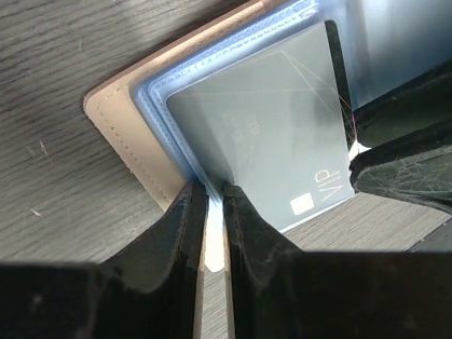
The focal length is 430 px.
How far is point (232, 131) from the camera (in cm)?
13.7
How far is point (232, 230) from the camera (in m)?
0.097
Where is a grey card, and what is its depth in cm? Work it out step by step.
Position in the image: (260, 123)
Endpoints: (206, 171), (344, 106)
Span in the image = sqrt((344 - 206)**2 + (171 - 106)**2) = 153 px
Physical span ~ 5.3 cm
Depth = focal length * physical span / span in the image = 430 * 5.3 / 153 = 14.9 cm
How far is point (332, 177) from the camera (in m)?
0.164
